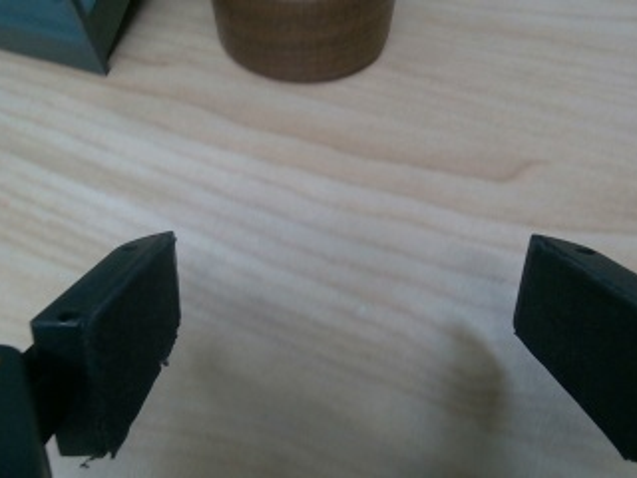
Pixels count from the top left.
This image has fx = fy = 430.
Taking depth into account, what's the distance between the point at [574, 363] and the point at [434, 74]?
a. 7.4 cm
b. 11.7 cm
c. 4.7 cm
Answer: b
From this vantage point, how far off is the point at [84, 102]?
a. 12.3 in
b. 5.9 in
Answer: b
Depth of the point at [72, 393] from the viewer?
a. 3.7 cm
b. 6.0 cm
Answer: b
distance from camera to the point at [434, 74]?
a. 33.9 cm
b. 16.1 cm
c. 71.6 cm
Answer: b
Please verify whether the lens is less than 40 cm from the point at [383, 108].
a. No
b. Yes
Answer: b
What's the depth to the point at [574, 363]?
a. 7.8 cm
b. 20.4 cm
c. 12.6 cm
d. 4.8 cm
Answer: a
